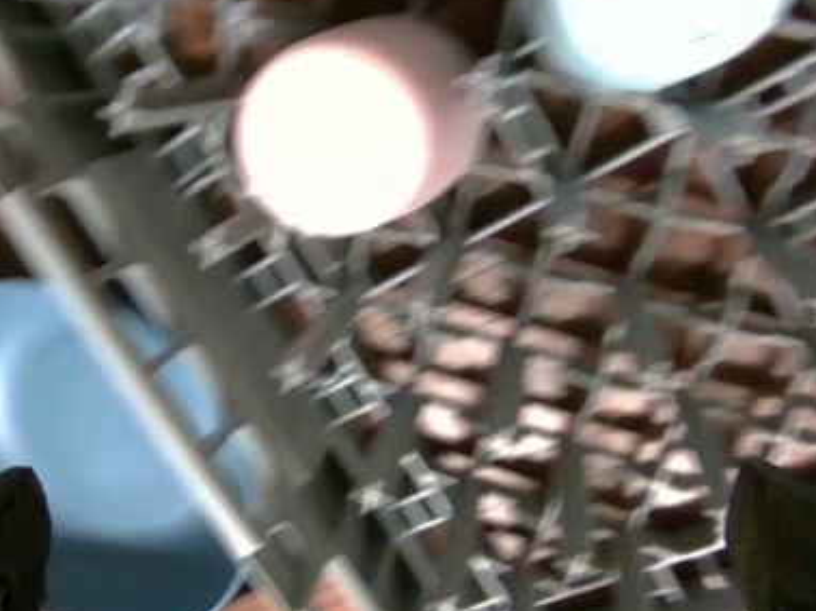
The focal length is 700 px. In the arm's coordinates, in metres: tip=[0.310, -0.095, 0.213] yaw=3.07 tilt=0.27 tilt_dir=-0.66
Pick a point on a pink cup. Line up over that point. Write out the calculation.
Pink cup: pixel (357, 126)
Where the gripper would land: (490, 214)
Offset right in the picture ≈ -0.031 m
Offset up in the picture ≈ 0.043 m
Picture right, in the arm's axes = (cos(yaw), sin(yaw)) = (cos(3.07), sin(3.07)) = (-0.997, 0.072)
Picture up, in the arm's axes = (-sin(yaw), cos(yaw)) = (-0.072, -0.997)
Move = offset right * picture right + offset up * picture up = -0.031 * (-0.997, 0.072) + 0.043 * (-0.072, -0.997) = (0.028, -0.045) m
New position = tip + move = (0.310, -0.095) + (0.028, -0.045) = (0.338, -0.140) m
Distance to move = sqrt(0.028^2 + (-0.045)^2) = 0.053 m
Lined up to begin with (within 0.02 m)? 0.053 >= 0.02, so no
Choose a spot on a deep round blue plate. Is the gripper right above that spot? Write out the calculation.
Deep round blue plate: pixel (11, 400)
Where the gripper would land: (490, 214)
Offset right in the picture ≈ -0.260 m
Offset up in the picture ≈ -0.121 m
Picture right, in the arm's axes = (cos(yaw), sin(yaw)) = (cos(3.07), sin(3.07)) = (-0.997, 0.072)
Picture up, in the arm's axes = (-sin(yaw), cos(yaw)) = (-0.072, -0.997)
Move = offset right * picture right + offset up * picture up = -0.260 * (-0.997, 0.072) + (-0.121) * (-0.072, -0.997) = (0.268, 0.102) m
New position = tip + move = (0.310, -0.095) + (0.268, 0.102) = (0.578, 0.007) m
Distance to move = sqrt(0.268^2 + 0.102^2) = 0.287 m
Lined up (within 0.02 m)? 0.287 >= 0.02, so no
